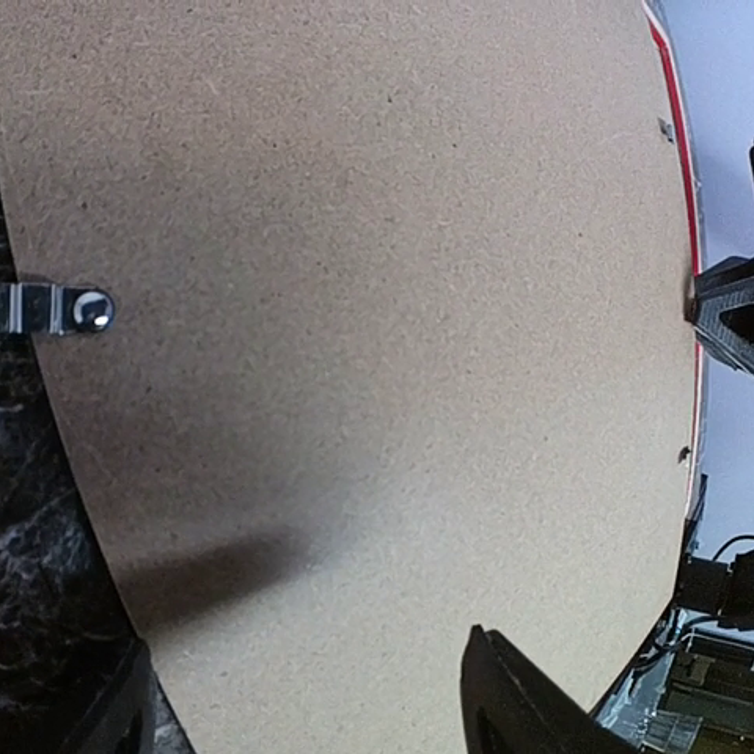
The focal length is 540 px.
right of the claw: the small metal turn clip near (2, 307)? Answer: no
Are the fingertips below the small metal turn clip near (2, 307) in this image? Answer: Yes.
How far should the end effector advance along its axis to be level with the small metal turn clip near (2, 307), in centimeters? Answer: 1.0 centimeters or so.
